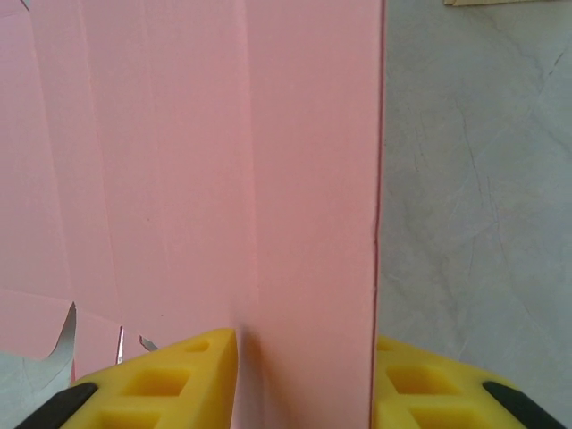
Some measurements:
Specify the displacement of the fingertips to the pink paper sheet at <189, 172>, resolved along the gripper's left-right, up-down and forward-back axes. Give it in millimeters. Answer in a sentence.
In the end effector's own frame, reaching the pink paper sheet at <189, 172> takes a move of 32 millimeters left, 35 millimeters up and 41 millimeters forward.
